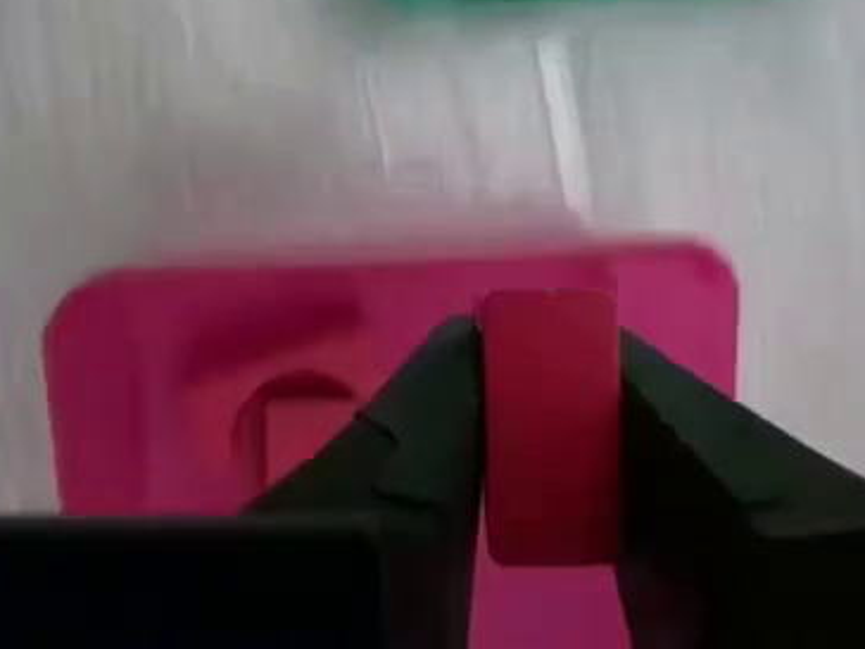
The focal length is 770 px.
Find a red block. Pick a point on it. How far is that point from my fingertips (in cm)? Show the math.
Where the fingertips would meet: pixel (539, 354), depth ≈ 10.9 cm
Red block: pixel (550, 421), depth ≈ 8.4 cm
Ahead = object depth − fingertip depth = 8.4 − 10.9 = -2.5 cm
Right of the fingertips ≈ -0.1 cm
Down from the fingertips ≈ 0.3 cm
Straight-line distance = √(ahead² + right² + down²) = √((-2.5)² + (-0.1)² + 0.3²) = 2.5 cm
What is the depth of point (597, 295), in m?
0.09
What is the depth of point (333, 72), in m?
0.26
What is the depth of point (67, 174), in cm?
25.1
